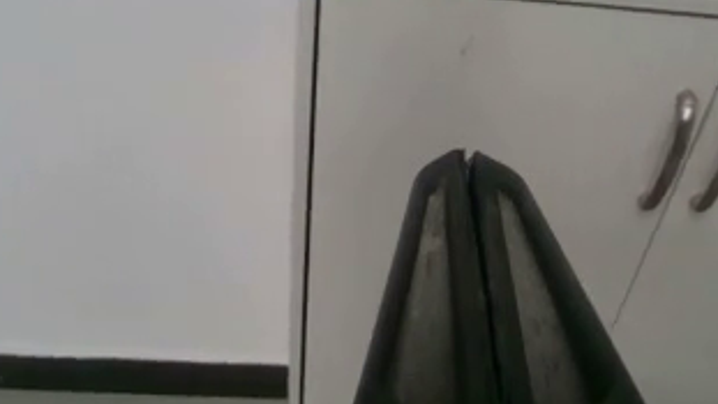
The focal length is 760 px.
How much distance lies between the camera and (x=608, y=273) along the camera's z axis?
59.0 centimetres

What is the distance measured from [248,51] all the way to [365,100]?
0.366 m

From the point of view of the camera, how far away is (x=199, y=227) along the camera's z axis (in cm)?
94.9

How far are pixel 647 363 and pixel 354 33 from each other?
432mm

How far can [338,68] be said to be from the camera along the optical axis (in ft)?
1.464

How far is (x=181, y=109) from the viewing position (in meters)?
0.840

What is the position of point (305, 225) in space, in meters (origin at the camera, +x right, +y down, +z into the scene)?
(-0.036, 0.016, 0.520)

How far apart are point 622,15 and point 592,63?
35 mm

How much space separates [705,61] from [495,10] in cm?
14.6

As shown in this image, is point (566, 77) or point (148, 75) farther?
point (148, 75)

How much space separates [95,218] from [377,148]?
1.853ft

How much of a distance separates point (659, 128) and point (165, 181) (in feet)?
1.950

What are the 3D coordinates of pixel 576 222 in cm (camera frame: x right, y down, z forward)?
(16.1, 1.5, 54.7)

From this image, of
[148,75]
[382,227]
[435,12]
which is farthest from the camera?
[148,75]

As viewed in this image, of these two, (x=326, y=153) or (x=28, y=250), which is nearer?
(x=326, y=153)

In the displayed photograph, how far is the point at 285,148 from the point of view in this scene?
0.872 metres

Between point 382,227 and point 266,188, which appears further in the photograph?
point 266,188

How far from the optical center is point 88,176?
0.899 metres

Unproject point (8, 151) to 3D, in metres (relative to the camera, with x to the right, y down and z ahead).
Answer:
(-0.397, -0.058, 0.875)

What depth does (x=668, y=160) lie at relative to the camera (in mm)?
501

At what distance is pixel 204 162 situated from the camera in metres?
0.886

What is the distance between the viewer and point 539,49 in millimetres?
449

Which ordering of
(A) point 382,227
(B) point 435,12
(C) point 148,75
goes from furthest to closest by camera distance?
1. (C) point 148,75
2. (A) point 382,227
3. (B) point 435,12
